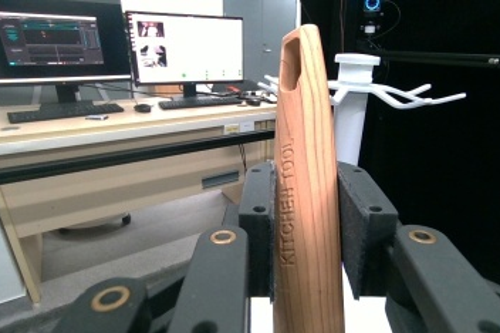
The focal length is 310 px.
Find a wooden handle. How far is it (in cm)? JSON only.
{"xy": [307, 302], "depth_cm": 8.7}
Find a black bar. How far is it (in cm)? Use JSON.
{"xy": [27, 172], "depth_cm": 91.5}
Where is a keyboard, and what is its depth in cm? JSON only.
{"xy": [53, 110], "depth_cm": 143.5}
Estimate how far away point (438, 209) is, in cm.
124.9
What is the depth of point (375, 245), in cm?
7.7
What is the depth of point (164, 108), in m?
1.592
